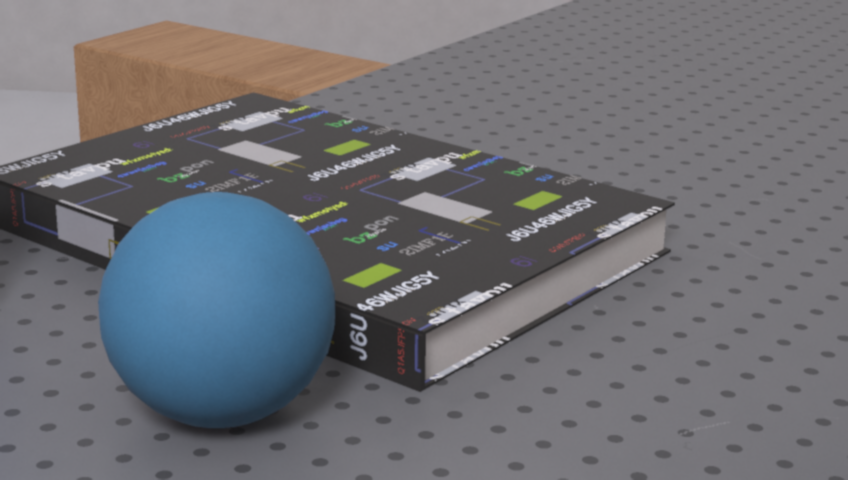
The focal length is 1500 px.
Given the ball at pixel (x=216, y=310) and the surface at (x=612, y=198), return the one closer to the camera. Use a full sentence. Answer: Between the surface at (x=612, y=198) and the ball at pixel (x=216, y=310), the nearer to the camera turns out to be the ball at pixel (x=216, y=310).
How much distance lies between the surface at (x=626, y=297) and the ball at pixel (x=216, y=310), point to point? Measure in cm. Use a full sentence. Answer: As the crow flies, the surface at (x=626, y=297) to the ball at pixel (x=216, y=310) is 15.3 cm.
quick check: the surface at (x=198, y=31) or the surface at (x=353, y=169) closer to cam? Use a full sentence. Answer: Between the surface at (x=353, y=169) and the surface at (x=198, y=31), the nearer to the camera turns out to be the surface at (x=353, y=169).
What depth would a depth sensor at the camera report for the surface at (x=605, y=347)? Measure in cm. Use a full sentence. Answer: The estimated depth of the surface at (x=605, y=347) from the camera is 41.3 cm.
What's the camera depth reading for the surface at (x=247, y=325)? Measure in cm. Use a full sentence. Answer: Seen from the camera, the surface at (x=247, y=325) lies at a depth of 33.6 cm.
